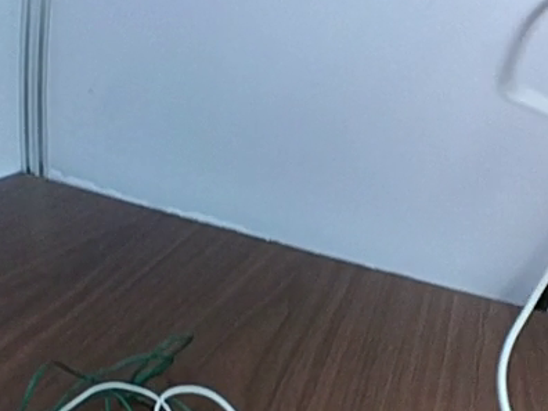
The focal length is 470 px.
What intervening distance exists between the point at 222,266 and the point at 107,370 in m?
0.168

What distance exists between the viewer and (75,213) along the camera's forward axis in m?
0.485

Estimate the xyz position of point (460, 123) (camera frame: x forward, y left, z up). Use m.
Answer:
(0.447, -0.190, 0.085)

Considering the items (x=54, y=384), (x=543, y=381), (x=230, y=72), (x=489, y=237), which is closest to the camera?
(x=54, y=384)

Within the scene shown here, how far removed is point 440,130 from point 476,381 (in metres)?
0.258

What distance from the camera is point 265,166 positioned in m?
0.534

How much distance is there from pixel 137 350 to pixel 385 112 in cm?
33.4

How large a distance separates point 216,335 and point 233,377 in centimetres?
4.5

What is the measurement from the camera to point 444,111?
449mm

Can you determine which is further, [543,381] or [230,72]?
[230,72]

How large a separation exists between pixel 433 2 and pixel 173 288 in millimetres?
367

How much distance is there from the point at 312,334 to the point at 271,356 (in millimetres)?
43

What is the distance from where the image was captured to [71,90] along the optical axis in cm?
59.6

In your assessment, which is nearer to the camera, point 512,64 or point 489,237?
point 512,64

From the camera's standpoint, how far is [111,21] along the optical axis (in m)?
0.544

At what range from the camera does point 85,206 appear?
506 mm

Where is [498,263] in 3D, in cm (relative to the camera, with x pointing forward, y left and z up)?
(47.5, -25.1, -6.3)

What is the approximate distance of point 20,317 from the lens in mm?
307

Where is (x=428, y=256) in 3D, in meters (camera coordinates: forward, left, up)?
(0.499, -0.173, -0.057)

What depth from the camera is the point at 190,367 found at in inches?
11.46

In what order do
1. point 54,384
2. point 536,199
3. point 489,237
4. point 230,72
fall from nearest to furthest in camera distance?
1. point 54,384
2. point 536,199
3. point 489,237
4. point 230,72

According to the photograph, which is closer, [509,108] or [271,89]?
[509,108]

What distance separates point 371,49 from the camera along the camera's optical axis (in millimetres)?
454
